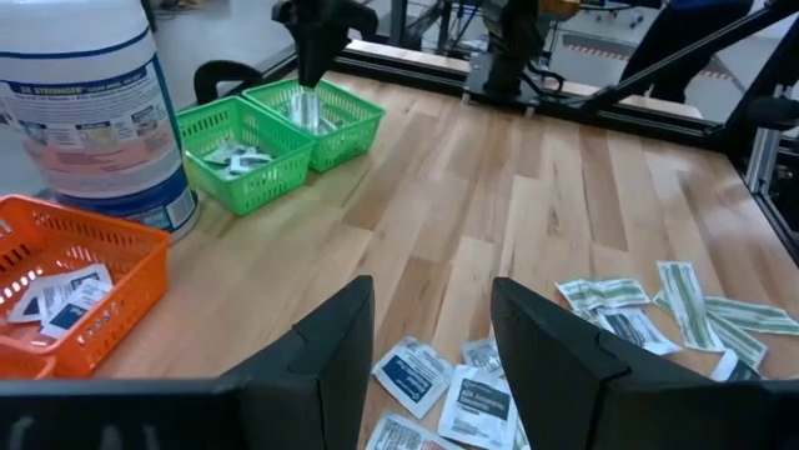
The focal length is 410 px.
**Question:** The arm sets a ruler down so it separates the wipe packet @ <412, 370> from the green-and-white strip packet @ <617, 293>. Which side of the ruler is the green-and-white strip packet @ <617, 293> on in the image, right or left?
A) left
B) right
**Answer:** B

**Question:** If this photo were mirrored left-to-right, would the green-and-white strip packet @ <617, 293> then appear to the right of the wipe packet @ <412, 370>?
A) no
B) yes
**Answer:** A

